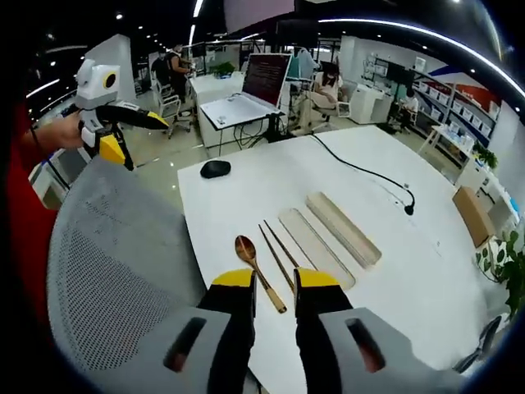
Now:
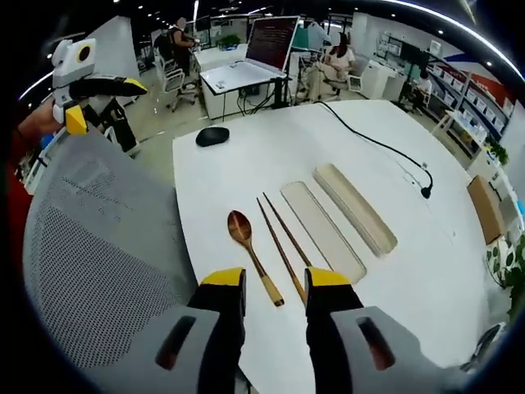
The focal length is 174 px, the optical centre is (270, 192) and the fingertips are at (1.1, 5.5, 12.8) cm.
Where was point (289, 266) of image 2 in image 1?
[289, 280]
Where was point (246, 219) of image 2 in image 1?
[251, 242]
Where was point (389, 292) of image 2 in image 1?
[377, 299]
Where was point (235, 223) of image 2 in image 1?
[241, 246]
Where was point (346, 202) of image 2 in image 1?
[335, 224]
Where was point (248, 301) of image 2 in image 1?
[257, 305]
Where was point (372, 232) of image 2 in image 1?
[359, 248]
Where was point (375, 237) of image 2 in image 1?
[361, 252]
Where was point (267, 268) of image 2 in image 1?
[270, 282]
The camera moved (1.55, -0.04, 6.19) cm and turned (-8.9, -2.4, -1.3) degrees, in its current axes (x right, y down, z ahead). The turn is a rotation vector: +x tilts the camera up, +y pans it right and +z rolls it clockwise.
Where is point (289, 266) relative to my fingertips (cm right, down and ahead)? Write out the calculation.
In image 1: (289, 280)
Lens distortion: too large to triangulate
Depth by eye ≈ 27.0 cm
Right of the camera ≈ 3.1 cm
Down from the camera ≈ 12.3 cm
Offset = (right, down, depth) − fingertips = (3.1, 12.3, 27.0) − (1.1, 5.5, 12.8) = (2.0, 6.8, 14.2) cm
Would the fingertips close on that exact spot? no
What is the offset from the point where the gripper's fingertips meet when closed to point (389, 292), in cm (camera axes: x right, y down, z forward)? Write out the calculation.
In image 1: (377, 299)
Lens distortion: too large to triangulate
Depth by eye ≈ 22.8 cm
Right of the camera ≈ 22.2 cm
Down from the camera ≈ 18.8 cm
Offset = (right, down, depth) − fingertips = (22.2, 18.8, 22.8) − (1.1, 5.5, 12.8) = (21.1, 13.3, 10.0) cm
Would the fingertips close on that exact spot? no
